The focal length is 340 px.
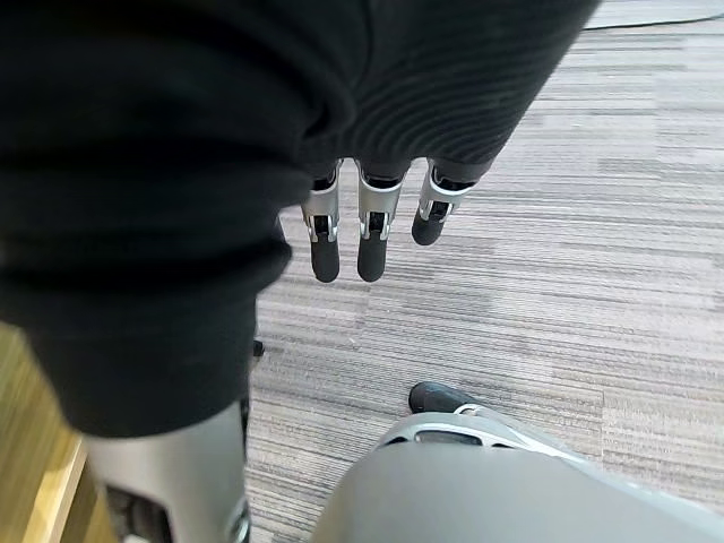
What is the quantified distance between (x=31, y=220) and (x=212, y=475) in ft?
0.153

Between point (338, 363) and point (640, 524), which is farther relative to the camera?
point (338, 363)

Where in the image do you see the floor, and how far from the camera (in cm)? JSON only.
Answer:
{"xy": [565, 171], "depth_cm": 60.0}

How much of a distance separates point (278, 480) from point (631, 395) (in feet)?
1.789

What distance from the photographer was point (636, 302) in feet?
1.667

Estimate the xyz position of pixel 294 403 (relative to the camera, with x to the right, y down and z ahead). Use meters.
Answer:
(-0.100, 0.209, 0.594)

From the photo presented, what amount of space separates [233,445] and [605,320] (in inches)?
23.76

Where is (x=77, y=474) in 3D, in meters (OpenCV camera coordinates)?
(-0.299, 0.209, 0.367)

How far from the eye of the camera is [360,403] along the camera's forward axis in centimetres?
56.7

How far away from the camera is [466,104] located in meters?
0.068

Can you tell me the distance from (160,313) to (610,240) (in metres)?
0.668

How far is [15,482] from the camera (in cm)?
36.5

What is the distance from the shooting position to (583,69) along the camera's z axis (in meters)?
0.654

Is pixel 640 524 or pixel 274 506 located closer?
pixel 640 524

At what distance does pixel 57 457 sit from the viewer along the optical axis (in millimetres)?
367

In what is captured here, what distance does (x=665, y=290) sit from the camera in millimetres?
503

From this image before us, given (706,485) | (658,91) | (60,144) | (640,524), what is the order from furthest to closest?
(658,91), (706,485), (640,524), (60,144)

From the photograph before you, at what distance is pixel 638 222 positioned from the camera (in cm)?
54.3
